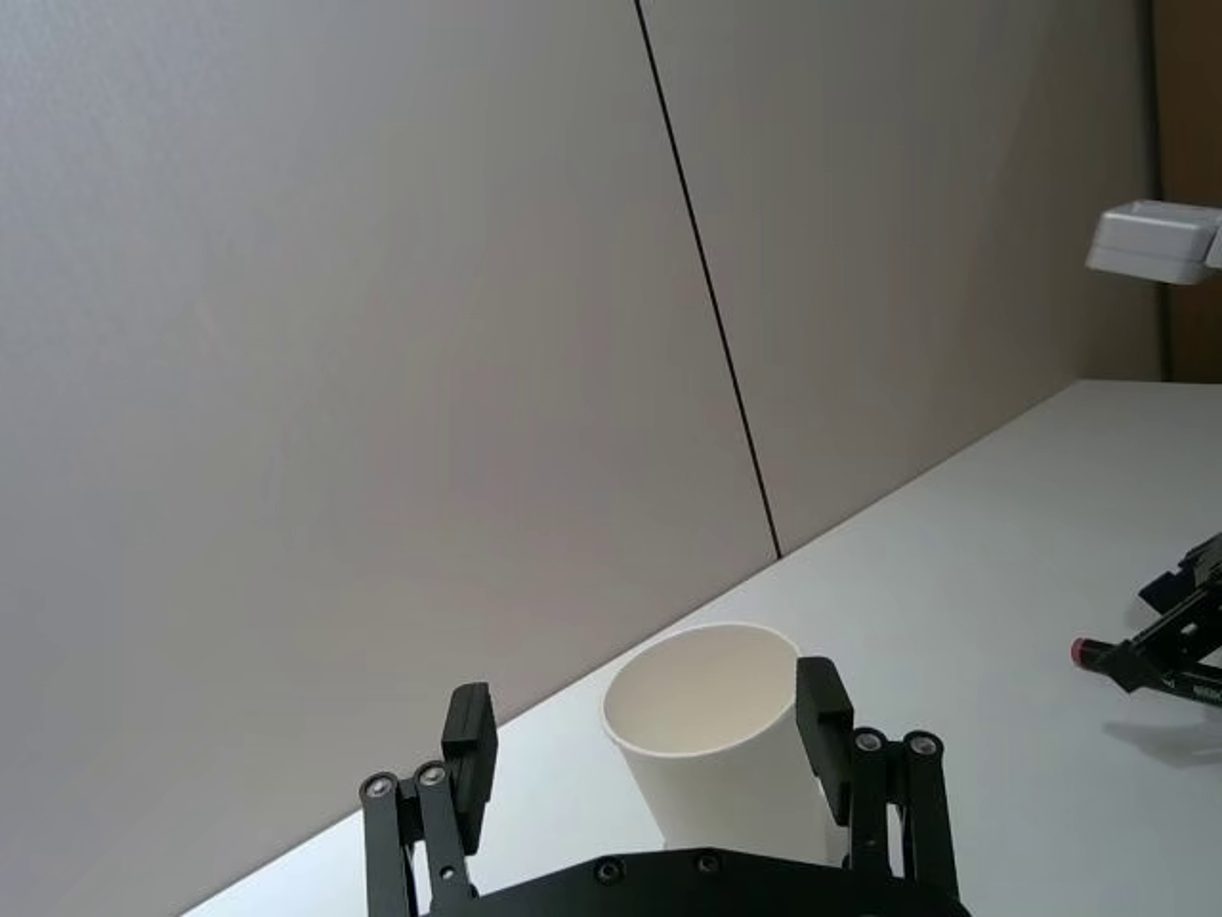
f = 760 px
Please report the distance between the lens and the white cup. 0.346 m
